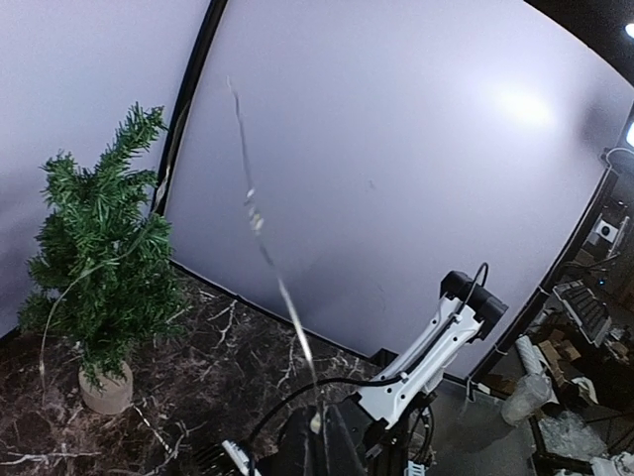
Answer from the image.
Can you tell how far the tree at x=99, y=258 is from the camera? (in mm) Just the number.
304
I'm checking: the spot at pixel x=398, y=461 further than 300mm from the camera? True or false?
True
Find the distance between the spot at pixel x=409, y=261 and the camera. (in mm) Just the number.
784
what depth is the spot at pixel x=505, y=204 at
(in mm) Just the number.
680
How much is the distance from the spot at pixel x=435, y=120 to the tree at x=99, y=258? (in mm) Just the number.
660
